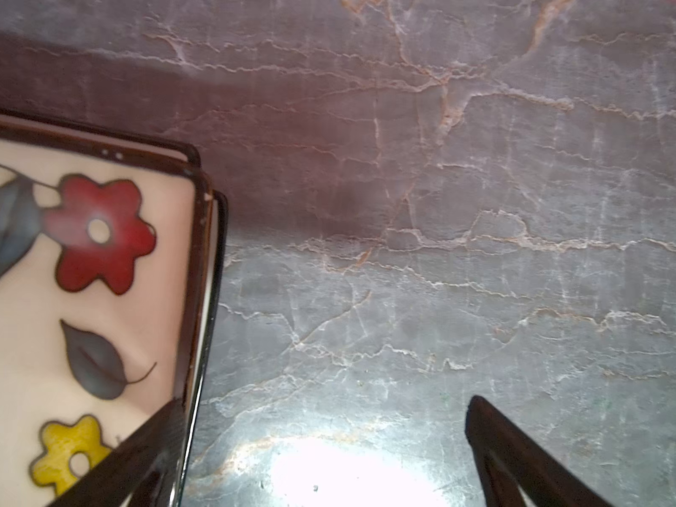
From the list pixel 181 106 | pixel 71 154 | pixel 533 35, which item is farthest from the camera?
pixel 533 35

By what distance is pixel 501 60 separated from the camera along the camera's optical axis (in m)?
0.15

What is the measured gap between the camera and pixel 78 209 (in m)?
0.10

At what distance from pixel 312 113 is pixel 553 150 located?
0.430 ft

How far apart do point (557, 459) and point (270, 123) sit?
233 mm

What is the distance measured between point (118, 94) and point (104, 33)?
0.089 feet

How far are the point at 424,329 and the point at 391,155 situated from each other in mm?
87

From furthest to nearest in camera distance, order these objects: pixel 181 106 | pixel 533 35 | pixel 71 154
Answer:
1. pixel 533 35
2. pixel 181 106
3. pixel 71 154

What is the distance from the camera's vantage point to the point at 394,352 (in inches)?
6.04

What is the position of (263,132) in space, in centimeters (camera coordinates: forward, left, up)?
(14.0, 3.8, 5.6)

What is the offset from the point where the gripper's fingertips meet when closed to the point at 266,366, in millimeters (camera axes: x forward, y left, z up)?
(51, 32, -4)

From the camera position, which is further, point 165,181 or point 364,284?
point 364,284

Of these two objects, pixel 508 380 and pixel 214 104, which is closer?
pixel 214 104

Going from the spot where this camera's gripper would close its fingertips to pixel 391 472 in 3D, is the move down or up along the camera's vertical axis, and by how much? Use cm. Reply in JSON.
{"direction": "down", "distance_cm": 6.0}

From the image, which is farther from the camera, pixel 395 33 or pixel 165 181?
pixel 395 33

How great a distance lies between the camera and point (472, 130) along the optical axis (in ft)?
0.50

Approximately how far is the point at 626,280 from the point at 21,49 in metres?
0.33

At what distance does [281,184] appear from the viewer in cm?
14.2

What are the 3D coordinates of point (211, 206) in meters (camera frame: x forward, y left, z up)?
(0.100, 0.045, 0.016)

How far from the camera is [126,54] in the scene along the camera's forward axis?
13.1 centimetres

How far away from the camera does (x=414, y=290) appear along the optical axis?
0.503 feet

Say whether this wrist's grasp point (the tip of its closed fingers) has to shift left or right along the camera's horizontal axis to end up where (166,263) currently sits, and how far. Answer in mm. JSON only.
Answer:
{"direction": "left", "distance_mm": 56}

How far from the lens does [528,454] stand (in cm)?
7.1

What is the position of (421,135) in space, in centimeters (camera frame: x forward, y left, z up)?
(15.0, -4.3, 5.7)

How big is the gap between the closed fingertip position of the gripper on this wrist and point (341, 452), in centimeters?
7.6

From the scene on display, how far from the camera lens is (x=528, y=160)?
6.21 inches

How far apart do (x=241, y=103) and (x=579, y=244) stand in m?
0.19
